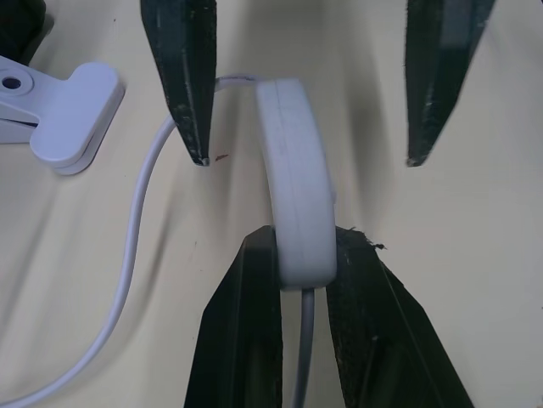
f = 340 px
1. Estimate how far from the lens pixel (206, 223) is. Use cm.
15.7
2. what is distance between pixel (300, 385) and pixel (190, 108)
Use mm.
79
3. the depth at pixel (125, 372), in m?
0.130
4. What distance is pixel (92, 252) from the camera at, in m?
0.159
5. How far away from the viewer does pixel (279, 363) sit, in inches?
2.6
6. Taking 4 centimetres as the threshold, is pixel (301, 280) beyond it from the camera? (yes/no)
yes
